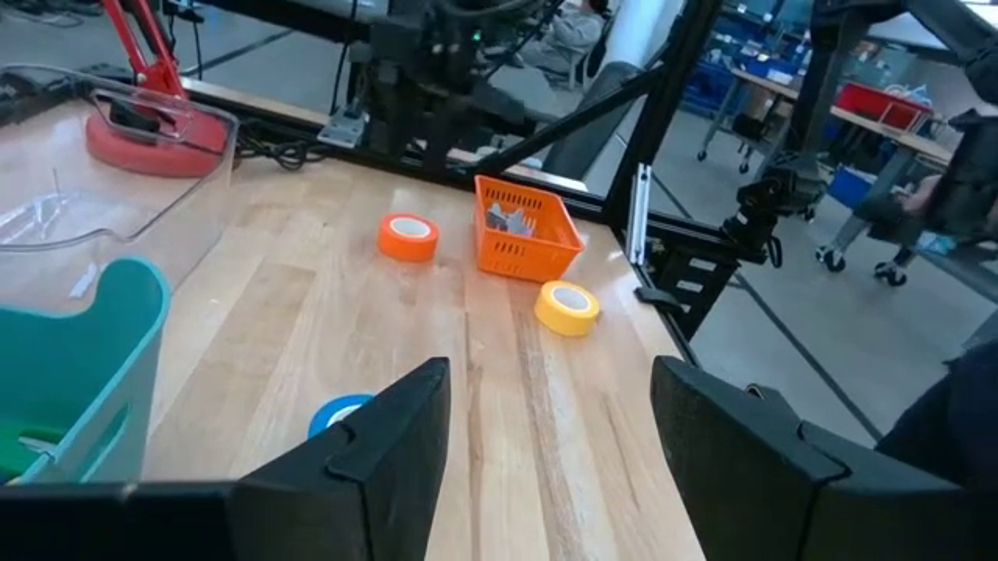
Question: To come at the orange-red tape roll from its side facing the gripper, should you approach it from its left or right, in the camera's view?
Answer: Right

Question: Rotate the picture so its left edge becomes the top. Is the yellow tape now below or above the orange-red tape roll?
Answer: Below

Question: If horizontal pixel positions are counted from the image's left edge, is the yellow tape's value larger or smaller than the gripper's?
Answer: Larger

